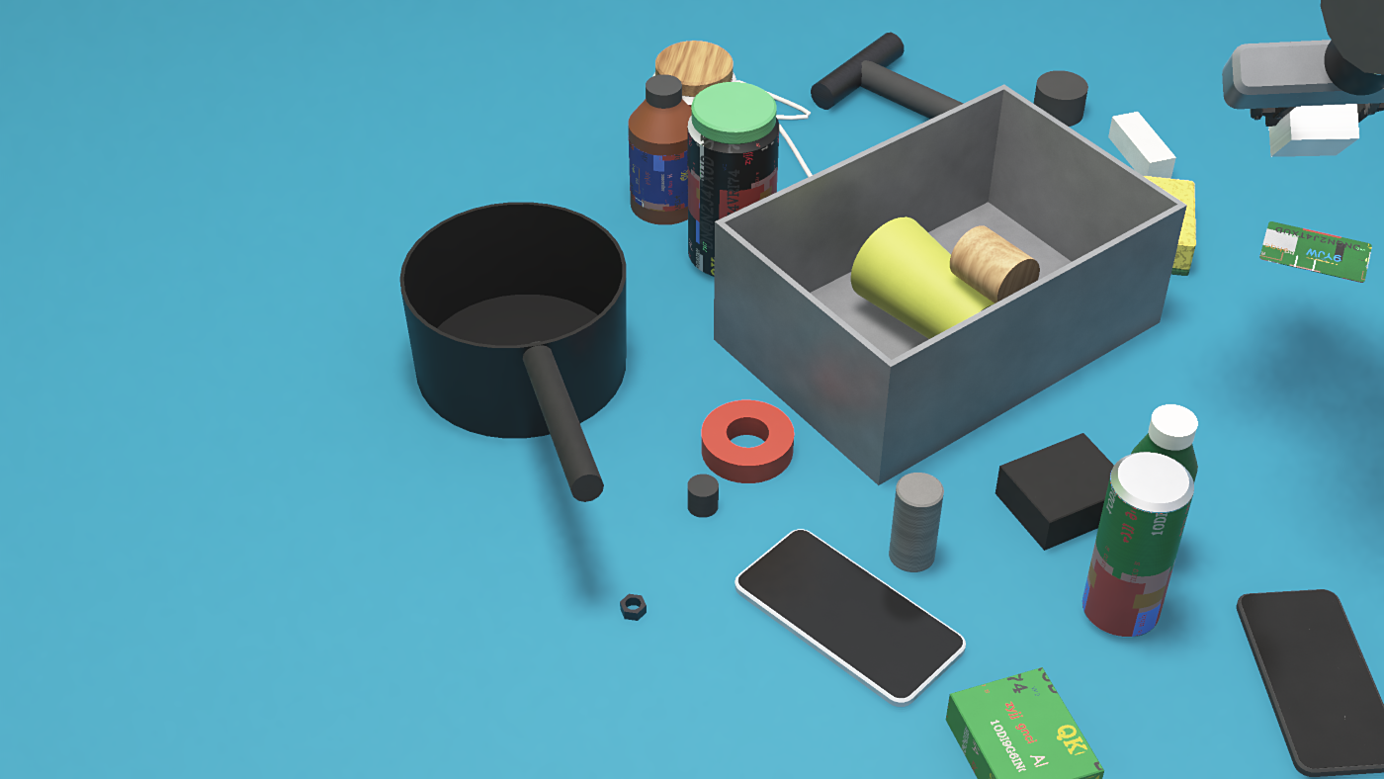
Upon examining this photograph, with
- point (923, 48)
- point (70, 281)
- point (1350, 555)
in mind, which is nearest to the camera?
point (1350, 555)

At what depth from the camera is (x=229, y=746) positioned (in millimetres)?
1205

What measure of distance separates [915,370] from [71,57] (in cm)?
93.0

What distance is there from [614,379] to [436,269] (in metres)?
0.17

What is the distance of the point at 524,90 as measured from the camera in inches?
68.31

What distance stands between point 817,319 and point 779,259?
5.56 inches

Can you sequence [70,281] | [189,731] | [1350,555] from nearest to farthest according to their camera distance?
[189,731], [1350,555], [70,281]

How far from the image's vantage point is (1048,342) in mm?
1407

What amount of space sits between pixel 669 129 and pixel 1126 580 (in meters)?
0.55

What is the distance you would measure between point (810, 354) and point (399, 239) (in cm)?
40.5

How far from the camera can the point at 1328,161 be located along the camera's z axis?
1.66m

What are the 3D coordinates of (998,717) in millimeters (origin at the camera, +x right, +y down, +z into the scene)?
(195, 209, 1186)

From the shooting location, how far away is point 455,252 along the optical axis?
4.812 feet

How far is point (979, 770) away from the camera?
3.870 ft

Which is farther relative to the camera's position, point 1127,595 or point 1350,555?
point 1350,555

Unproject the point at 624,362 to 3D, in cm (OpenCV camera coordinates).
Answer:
(-5.3, -2.1, 144.7)

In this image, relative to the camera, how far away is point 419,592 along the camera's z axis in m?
1.30

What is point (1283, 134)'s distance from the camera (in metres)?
1.30

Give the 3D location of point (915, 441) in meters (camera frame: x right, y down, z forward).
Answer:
(0.165, 0.038, 1.369)

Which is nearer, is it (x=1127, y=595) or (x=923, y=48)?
(x=1127, y=595)

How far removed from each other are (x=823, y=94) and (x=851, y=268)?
0.771 ft

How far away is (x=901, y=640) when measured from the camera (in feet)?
4.13

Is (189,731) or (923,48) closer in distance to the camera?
(189,731)
